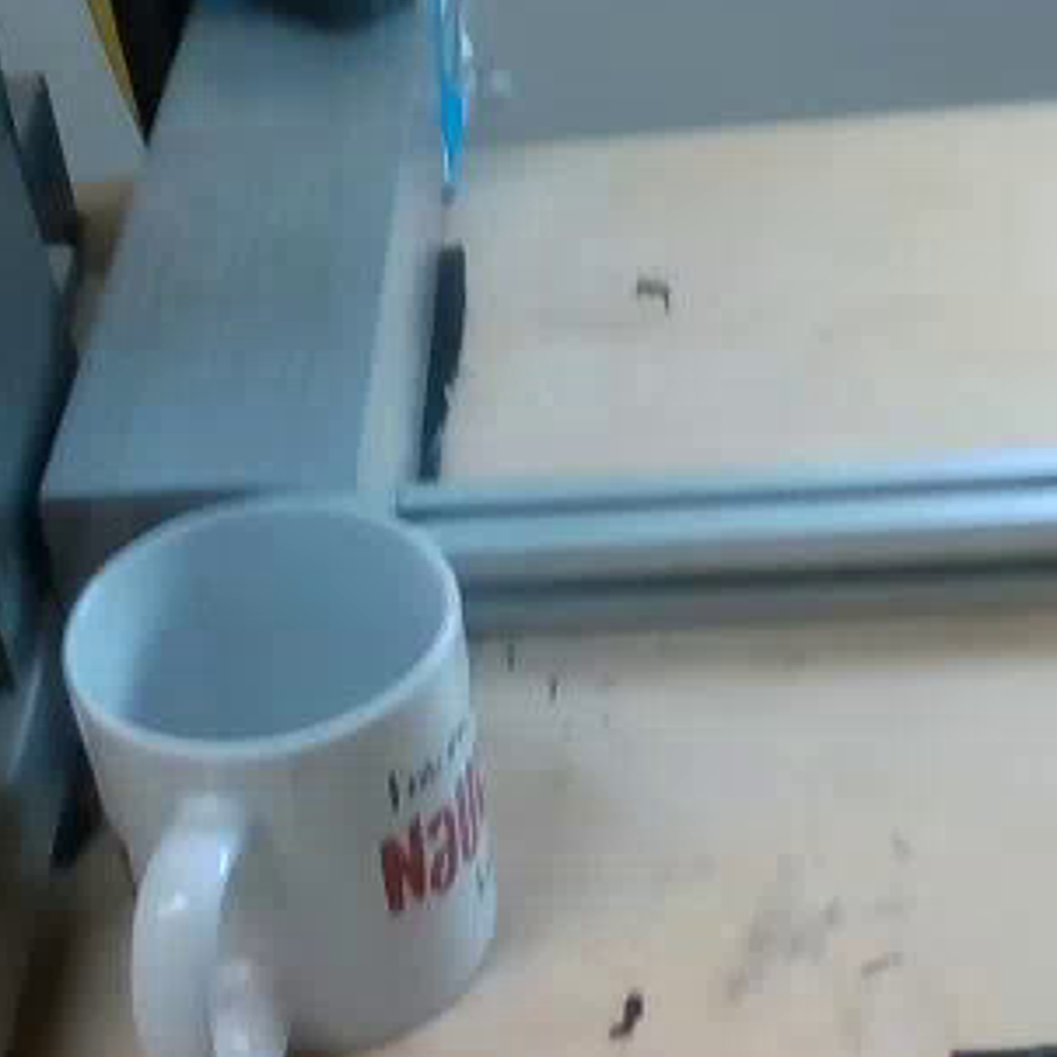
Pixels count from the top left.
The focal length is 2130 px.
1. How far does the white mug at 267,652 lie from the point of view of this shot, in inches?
18.6 in.
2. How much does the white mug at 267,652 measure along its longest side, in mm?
119 mm.
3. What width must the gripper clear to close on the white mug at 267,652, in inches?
2.9 in.
